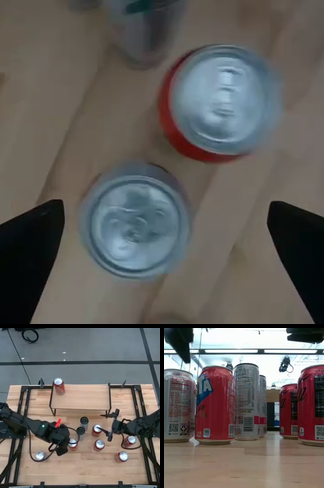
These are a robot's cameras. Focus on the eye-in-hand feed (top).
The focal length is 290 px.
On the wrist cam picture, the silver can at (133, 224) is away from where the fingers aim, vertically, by 0.9 inches down.
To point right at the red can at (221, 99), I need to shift 1.2 inches to the right and 1.4 inches up.
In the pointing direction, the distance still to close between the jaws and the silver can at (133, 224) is 1.3 inches.
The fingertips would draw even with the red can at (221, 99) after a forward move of 2.2 inches.
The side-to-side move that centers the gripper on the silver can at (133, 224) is 0.6 inches to the left.
